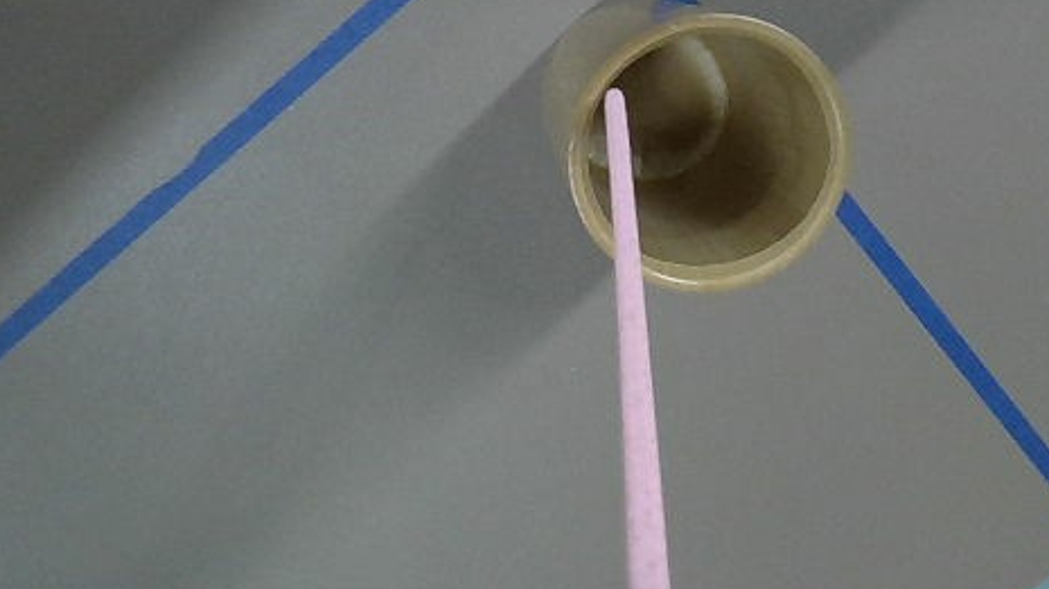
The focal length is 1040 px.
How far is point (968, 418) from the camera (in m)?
0.481
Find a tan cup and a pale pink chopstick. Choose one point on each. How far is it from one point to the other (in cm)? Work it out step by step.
Tan cup: pixel (738, 120), depth ≈ 40.8 cm
Pale pink chopstick: pixel (648, 567), depth ≈ 16.1 cm
Difference in the image plane ≈ 10.3 cm
Depth difference = 40.8 − 16.1 = 24.7 cm
Straight-line distance = √(difference in the image plane² + depth difference²) = √(10.3² + 24.7²) = 26.8 cm
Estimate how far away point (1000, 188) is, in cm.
45.6
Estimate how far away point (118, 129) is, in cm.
41.0
